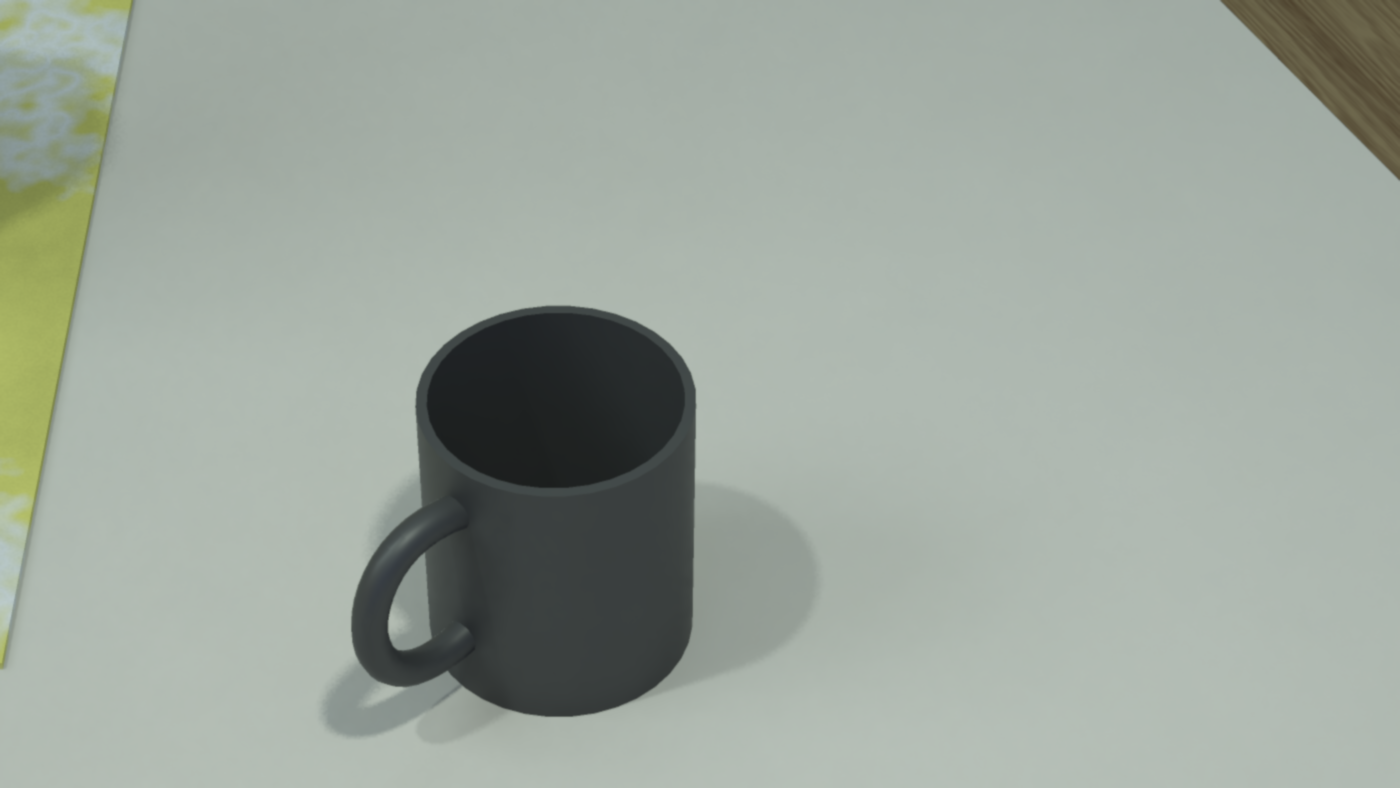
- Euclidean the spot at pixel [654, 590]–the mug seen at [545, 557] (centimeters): 3.9
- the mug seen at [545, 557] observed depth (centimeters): 82.4
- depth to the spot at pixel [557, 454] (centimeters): 89.8
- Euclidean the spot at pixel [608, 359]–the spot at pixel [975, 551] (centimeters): 12.8
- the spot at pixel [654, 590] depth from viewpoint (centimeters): 84.8
